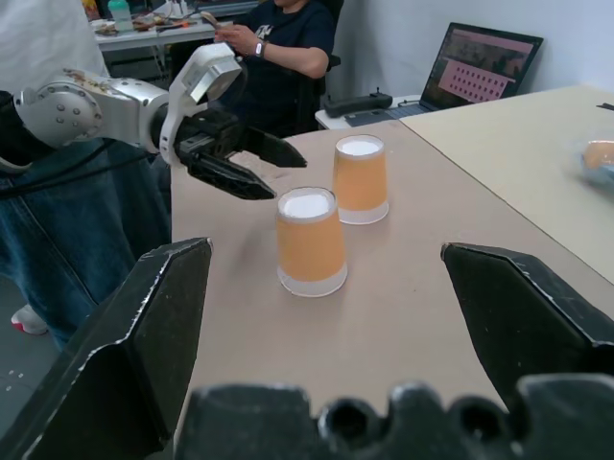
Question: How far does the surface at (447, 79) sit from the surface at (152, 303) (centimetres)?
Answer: 111.9 centimetres

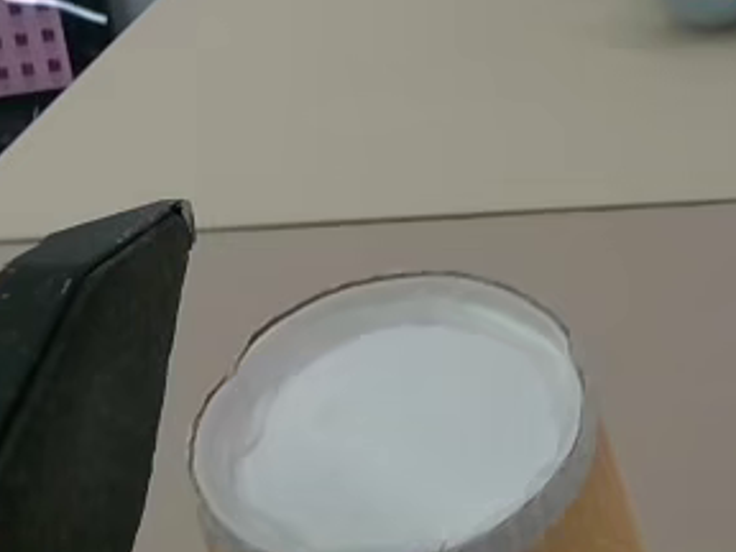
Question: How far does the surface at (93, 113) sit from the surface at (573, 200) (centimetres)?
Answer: 23.3 centimetres

